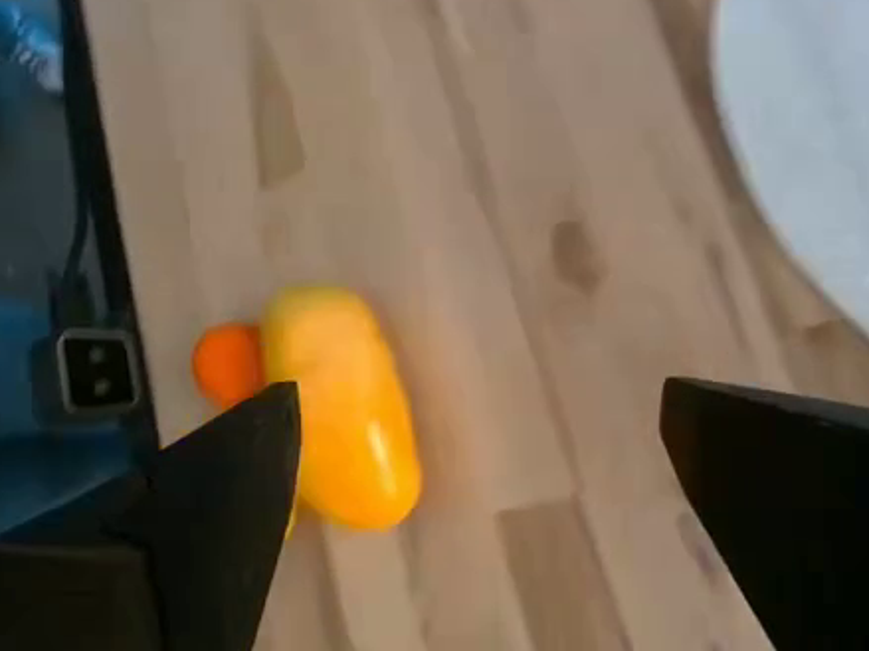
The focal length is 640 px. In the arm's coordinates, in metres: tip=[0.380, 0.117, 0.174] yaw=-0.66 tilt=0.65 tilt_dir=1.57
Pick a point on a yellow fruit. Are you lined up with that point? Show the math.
Yellow fruit: pixel (341, 414)
Where the gripper would land, going straight down: (632, 391)
Gap right in the picture ≈ -0.109 m
Gap up in the picture ≈ -0.009 m
Picture right, in the arm's axes = (cos(yaw), sin(yaw)) = (cos(-0.66), sin(-0.66)) = (0.790, -0.613)
Picture up, in the arm's axes = (-sin(yaw), cos(yaw)) = (0.613, 0.790)
Move = gap right * picture right + gap up * picture up = -0.109 * (0.790, -0.613) + (-0.009) * (0.613, 0.790) = (-0.092, 0.060) m
Target = tip + move = (0.380, 0.117) + (-0.092, 0.060) = (0.288, 0.177) m
Distance to move = sqrt((-0.092)^2 + 0.060^2) = 0.110 m
Lined up (within 0.02 m)? 0.110 >= 0.02, so no
